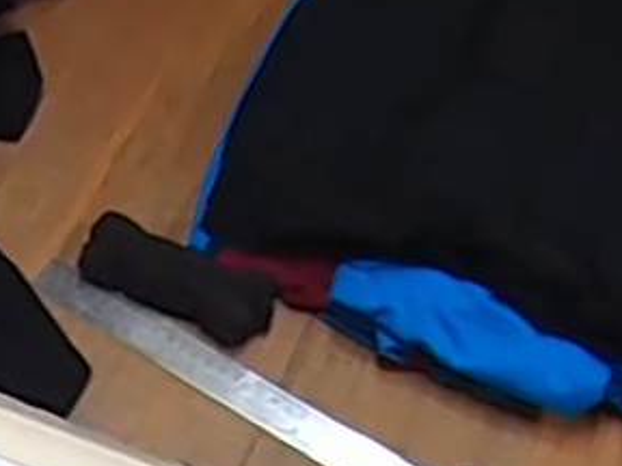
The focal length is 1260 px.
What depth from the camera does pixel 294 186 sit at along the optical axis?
808mm

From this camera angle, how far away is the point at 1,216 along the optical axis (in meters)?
0.856

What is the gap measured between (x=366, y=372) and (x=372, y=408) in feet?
0.083

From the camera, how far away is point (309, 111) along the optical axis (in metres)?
0.822

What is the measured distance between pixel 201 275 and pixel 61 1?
27.3cm

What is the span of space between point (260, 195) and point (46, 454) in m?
0.272

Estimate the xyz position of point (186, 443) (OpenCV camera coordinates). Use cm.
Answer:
(-7.6, 12.9, 78.8)

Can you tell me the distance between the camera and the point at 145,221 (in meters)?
0.871

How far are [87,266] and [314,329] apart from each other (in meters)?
0.154

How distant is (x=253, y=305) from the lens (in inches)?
32.11

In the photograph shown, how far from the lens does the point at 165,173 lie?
89.1 centimetres

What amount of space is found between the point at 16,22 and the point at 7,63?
4.5 centimetres

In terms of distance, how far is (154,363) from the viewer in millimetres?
807

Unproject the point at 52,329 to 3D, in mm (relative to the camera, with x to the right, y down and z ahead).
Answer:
(-163, 60, 804)

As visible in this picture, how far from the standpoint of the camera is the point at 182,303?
821mm

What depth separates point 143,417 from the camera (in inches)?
31.24

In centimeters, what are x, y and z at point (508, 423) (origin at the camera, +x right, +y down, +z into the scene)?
(12.3, 11.9, 79.3)

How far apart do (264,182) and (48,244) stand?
0.153m
